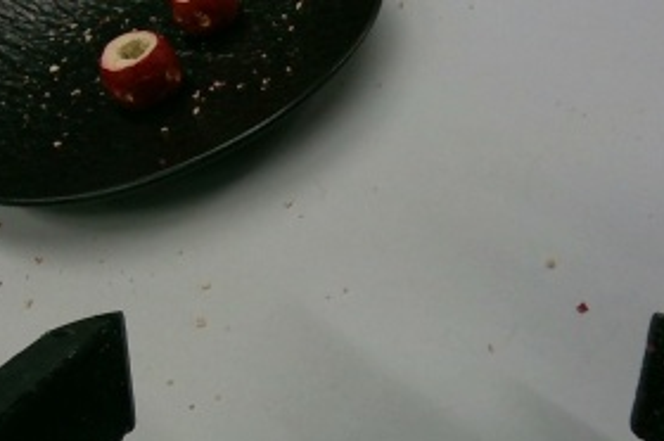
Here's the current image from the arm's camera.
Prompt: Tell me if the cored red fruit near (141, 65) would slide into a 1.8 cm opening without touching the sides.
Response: no

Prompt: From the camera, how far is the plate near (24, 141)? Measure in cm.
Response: 20.5 cm

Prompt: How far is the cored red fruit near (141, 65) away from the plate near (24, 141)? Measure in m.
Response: 0.059 m

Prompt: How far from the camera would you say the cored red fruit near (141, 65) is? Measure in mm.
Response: 192 mm

